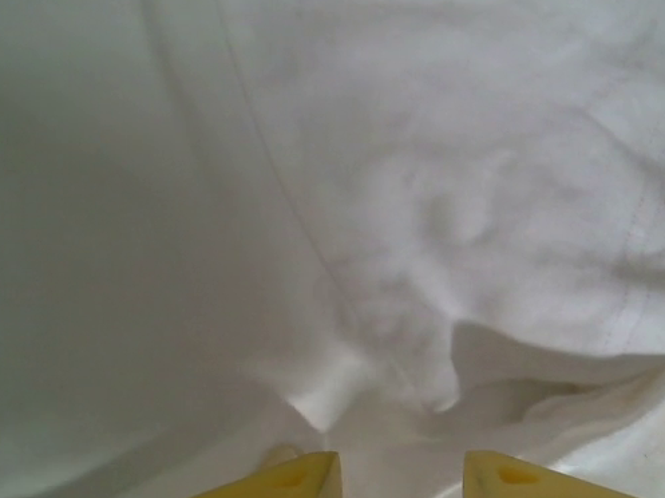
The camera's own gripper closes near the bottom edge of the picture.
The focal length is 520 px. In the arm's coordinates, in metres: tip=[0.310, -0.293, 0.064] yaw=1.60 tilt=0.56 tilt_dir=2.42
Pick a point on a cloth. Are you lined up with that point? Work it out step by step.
Cloth: pixel (367, 209)
Spot straight below the gripper: (338, 412)
Gap right in the picture ≈ 0.009 m
Gap up in the picture ≈ 0.051 m
Picture right, in the arm's axes = (cos(yaw), sin(yaw)) = (cos(1.60), sin(1.60)) = (-0.029, 1.000)
Picture up, in the arm's axes = (-sin(yaw), cos(yaw)) = (-1.000, -0.029)
Move = gap right · picture right + gap up · picture up = 0.009 · (-0.029, 1.000) + 0.051 · (-1.000, -0.029) = (-0.051, 0.008) m
New position = tip + move = (0.310, -0.293) + (-0.051, 0.008) = (0.259, -0.285) m
Distance to move = √((-0.051)² + 0.008²) = 0.052 m
Lined up (within 0.02 m)? 0.052 ≥ 0.02, so no
